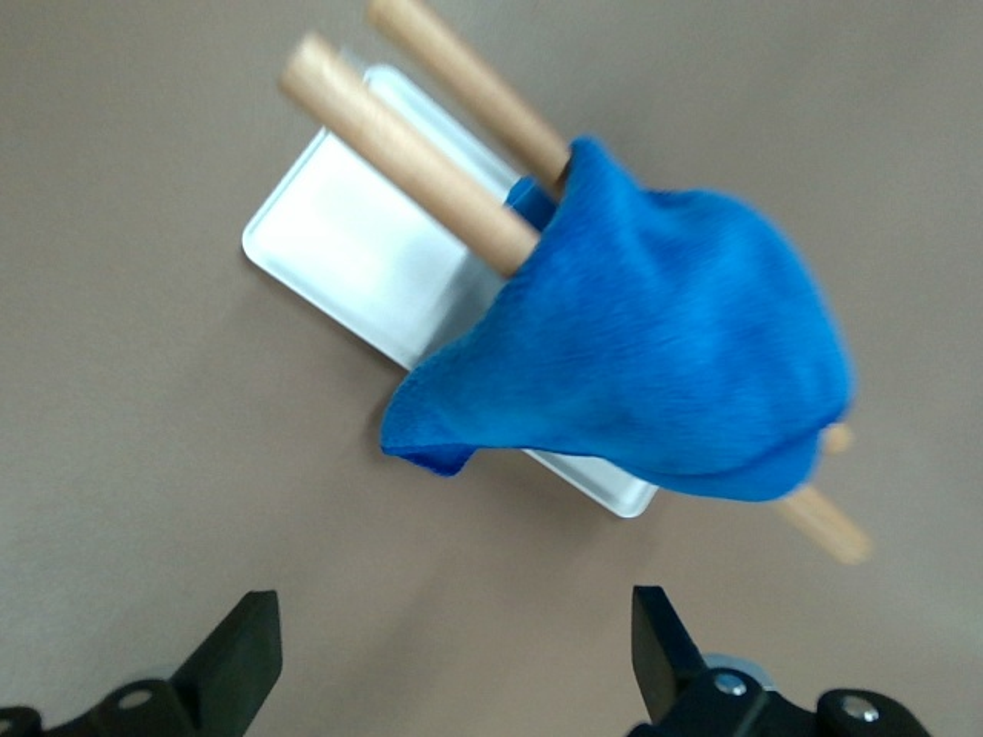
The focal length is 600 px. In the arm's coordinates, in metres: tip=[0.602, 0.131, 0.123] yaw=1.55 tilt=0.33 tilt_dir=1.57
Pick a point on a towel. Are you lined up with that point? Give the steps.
Towel: pixel (661, 341)
Where the gripper would land: (389, 486)
Gap right in the image ≈ 0.057 m
Gap up in the image ≈ 0.070 m
Image right, in the arm's axes = (cos(yaw), sin(yaw)) = (cos(1.55), sin(1.55)) = (0.021, 1.000)
Image up, in the arm's axes = (-sin(yaw), cos(yaw)) = (-1.000, 0.021)
Move = gap right * image right + gap up * image up = 0.057 * (0.021, 1.000) + 0.070 * (-1.000, 0.021) = (-0.069, 0.058) m
New position = tip + move = (0.602, 0.131) + (-0.069, 0.058) = (0.533, 0.189) m
Distance to move = sqrt((-0.069)^2 + 0.058^2) = 0.090 m
Lined up (within 0.02 m)? 0.090 >= 0.02, so no
